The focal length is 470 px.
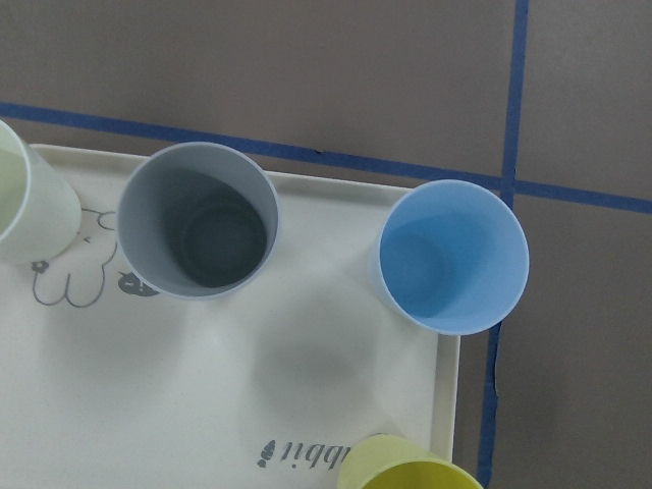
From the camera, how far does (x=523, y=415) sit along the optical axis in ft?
1.020

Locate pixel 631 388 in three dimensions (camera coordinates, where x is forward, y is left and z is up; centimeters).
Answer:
(31.9, -20.6, -9.6)

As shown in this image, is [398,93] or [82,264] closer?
[82,264]

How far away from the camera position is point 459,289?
283 millimetres

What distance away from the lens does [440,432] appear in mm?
298

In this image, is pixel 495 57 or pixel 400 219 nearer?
pixel 400 219

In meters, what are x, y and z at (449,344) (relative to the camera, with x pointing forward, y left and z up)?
(0.303, -0.079, -0.062)

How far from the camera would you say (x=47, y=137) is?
12.08 inches

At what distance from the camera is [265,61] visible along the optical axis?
0.327 m

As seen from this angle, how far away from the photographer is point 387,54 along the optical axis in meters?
0.336

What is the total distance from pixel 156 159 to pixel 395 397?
0.201 meters

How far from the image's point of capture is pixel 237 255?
0.976 feet

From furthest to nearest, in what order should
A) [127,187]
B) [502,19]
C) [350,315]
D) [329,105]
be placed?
[502,19] > [329,105] > [350,315] > [127,187]

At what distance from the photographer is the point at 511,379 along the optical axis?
0.313 meters

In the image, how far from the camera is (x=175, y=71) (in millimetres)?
321

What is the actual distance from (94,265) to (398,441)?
0.698ft

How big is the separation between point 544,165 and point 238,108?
217mm

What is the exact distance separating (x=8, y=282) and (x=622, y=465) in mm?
410

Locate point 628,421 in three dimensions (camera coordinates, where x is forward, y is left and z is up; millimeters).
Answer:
(316, -202, -117)

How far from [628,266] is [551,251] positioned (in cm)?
5.7

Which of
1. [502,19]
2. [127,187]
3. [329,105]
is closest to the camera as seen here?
[127,187]

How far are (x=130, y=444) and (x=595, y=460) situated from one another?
297 millimetres

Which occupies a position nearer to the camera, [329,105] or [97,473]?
[97,473]
